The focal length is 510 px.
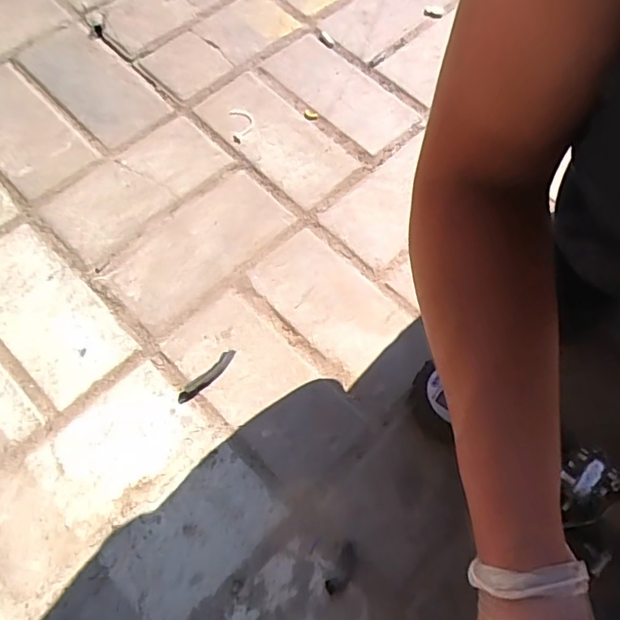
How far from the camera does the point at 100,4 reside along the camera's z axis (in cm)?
60.9

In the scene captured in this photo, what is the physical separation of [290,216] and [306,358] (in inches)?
6.04

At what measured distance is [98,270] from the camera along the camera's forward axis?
48.5 cm

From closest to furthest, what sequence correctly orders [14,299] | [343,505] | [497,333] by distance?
1. [497,333]
2. [343,505]
3. [14,299]

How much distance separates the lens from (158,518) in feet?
1.313

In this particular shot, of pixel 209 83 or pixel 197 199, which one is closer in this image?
pixel 197 199

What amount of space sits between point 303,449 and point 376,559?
0.101 m

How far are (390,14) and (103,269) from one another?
47.4cm

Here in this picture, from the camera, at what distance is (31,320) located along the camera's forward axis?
1.517ft

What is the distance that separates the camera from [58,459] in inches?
16.40

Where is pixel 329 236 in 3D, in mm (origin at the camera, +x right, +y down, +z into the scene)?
(20, -74, 512)

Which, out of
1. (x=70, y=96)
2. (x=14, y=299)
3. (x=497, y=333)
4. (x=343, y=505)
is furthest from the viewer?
(x=70, y=96)

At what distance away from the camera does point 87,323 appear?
463 mm

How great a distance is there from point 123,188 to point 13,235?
0.115m

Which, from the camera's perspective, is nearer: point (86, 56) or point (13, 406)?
point (13, 406)

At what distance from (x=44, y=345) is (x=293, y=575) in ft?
0.957

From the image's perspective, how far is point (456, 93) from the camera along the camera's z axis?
277 millimetres

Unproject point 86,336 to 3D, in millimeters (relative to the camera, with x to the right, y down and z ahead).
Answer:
(-203, 24, 458)

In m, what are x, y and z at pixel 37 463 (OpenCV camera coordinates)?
(-0.222, 0.125, 0.412)

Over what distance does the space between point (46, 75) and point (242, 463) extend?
1.578 ft

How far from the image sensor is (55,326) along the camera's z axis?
46.0 cm

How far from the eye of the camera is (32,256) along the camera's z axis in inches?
19.14

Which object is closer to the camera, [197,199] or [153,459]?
[153,459]
